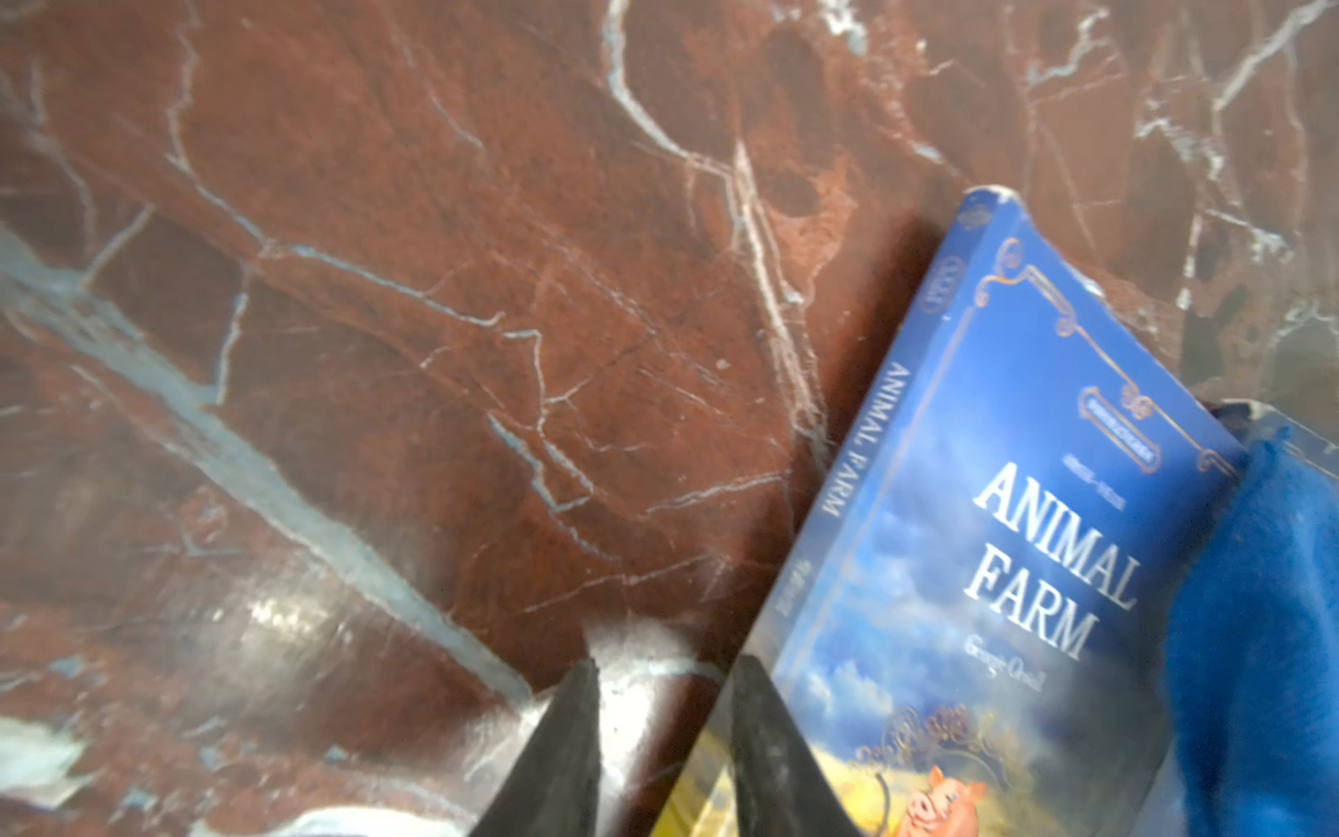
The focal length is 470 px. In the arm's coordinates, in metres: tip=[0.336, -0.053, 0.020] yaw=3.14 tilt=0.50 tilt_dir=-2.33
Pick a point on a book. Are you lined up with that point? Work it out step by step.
Book: pixel (955, 637)
Spot straight below the gripper: (649, 647)
Gap right in the picture ≈ 0.075 m
Gap up in the picture ≈ -0.005 m, after correcting for the viewing angle (in raw pixels, the point is above the landing spot)
Picture right, in the arm's axes = (cos(yaw), sin(yaw)) = (cos(3.14), sin(3.14)) = (-1.000, 0.002)
Picture up, in the arm's axes = (-sin(yaw), cos(yaw)) = (-0.002, -1.000)
Move = gap right × picture right + gap up × picture up = 0.075 × (-1.000, 0.002) + (-0.005) × (-0.002, -1.000) = (-0.075, 0.005) m
Goal = tip + move = (0.336, -0.053) + (-0.075, 0.005) = (0.261, -0.048) m
Length of the move = √((-0.075)² + 0.005²) = 0.075 m
Lined up (within 0.02 m)? 0.075 ≥ 0.02, so no
